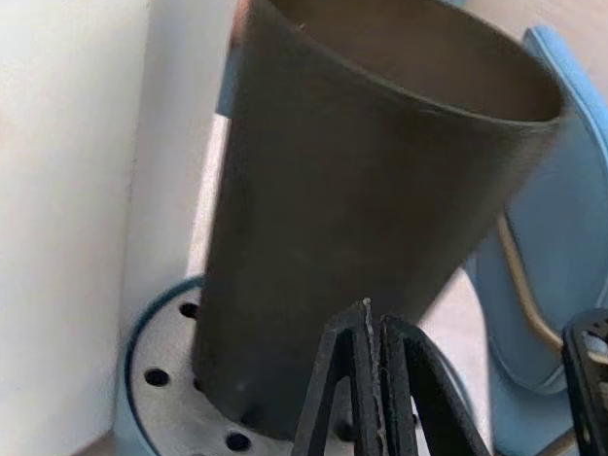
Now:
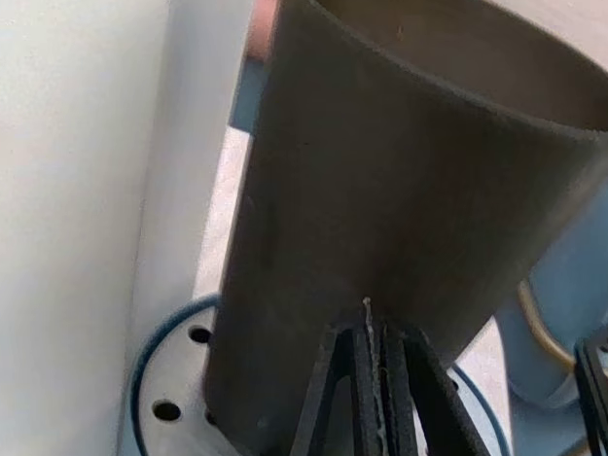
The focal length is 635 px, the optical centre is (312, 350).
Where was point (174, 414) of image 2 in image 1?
[163, 380]
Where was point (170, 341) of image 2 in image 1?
[162, 315]
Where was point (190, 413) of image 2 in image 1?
[178, 380]
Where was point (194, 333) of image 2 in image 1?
[183, 307]
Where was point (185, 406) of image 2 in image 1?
[173, 373]
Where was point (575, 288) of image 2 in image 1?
[569, 274]
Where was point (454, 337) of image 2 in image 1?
[413, 304]
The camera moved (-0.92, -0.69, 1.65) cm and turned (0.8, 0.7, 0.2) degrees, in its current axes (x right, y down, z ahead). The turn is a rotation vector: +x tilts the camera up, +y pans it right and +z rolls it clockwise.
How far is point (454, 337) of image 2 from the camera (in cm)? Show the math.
Match in image 1: (413, 304)
Lens distortion: small
Corrected for the turn = (413, 304) rotated by (-0.8, -0.7, -0.2) degrees = (405, 313)
Disparity in x = 405 - 454 = -49 px
Pixels from centre = 405 - 312 = 93 px
Depth = (focal length * move right - pixels from centre * move ahead) / disparity = (635 * (-0.92) - 93 * 1.65) / (-49) = (-584.2 - 153.45) / (-49) = -737.65 / (-49) = 15.1 cm
